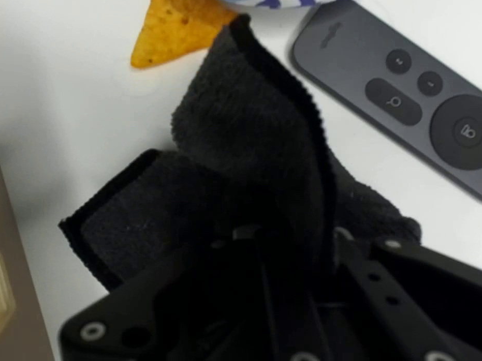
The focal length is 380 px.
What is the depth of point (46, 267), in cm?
19.5
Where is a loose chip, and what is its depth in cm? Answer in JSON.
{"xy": [178, 27], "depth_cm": 19.9}
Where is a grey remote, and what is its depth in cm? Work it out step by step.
Pixel: (411, 96)
Opposite edges: (394, 138), (445, 65)
Apparent size = sqrt((445 - 394)**2 + (138 - 65)**2) = 89 px
Actual size ~ 4.8 cm
Depth = focal length * actual size / apparent size = 380 * 4.8 / 89 = 20.5 cm
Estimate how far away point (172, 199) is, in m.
0.153
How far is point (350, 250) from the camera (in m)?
0.116
